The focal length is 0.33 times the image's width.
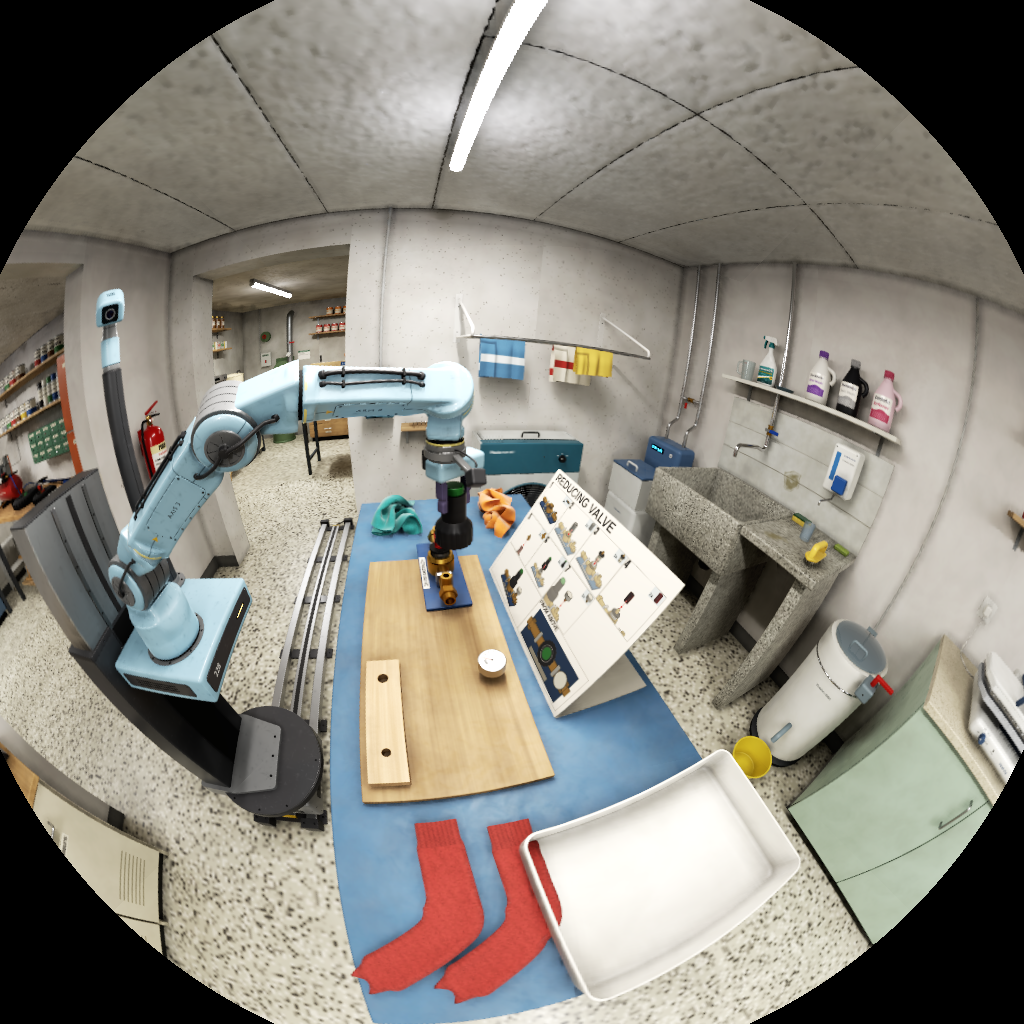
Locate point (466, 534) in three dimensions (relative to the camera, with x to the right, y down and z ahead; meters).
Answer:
(-0.082, 0.040, 0.607)

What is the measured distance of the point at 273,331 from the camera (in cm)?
381.8

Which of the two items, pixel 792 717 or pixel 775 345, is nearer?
pixel 792 717

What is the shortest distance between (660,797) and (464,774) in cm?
29.7

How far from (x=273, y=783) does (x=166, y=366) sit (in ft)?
7.145

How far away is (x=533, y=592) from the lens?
2.182 feet

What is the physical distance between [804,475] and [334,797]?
201.7cm

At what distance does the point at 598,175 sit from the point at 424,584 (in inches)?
61.61

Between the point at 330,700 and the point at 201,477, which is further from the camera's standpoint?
the point at 330,700

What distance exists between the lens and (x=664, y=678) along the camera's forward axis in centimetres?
146.4

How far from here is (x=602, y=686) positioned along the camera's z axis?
54.9 cm

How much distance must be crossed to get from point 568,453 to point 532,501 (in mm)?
359

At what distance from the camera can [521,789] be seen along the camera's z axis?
1.232 feet

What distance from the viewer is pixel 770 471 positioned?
144.3 cm

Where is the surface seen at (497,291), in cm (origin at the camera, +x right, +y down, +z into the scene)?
(-8.0, -121.0, 159.6)

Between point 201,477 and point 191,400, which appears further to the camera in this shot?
point 191,400

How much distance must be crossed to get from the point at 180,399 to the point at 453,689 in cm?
225.2

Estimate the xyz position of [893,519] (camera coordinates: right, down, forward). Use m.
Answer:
(1.606, 0.032, 0.774)

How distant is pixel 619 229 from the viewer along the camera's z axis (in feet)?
4.472

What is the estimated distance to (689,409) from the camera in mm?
2006

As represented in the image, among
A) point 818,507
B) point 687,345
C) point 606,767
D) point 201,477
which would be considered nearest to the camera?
point 201,477

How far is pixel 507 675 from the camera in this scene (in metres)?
0.554

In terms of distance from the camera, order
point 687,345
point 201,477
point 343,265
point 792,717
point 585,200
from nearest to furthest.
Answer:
point 201,477, point 792,717, point 585,200, point 687,345, point 343,265
